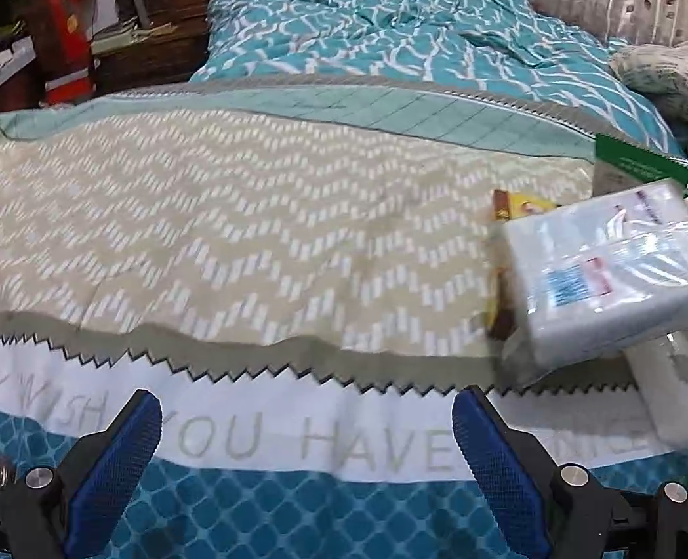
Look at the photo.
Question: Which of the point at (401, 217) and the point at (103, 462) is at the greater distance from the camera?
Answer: point at (401, 217)

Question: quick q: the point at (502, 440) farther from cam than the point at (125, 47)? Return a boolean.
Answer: False

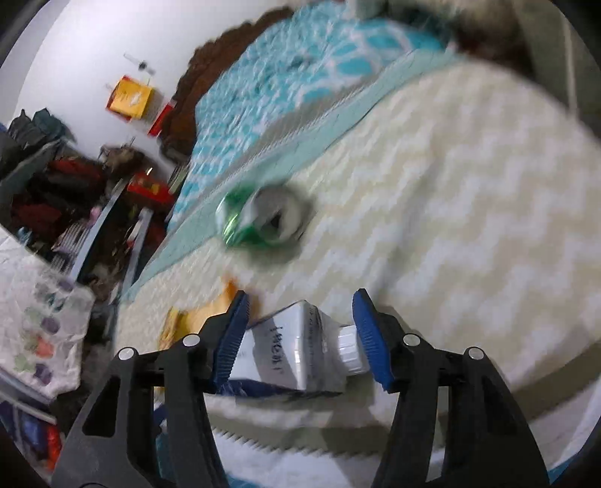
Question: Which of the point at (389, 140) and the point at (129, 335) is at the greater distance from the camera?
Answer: point at (129, 335)

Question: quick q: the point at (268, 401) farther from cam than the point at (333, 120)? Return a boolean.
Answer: False

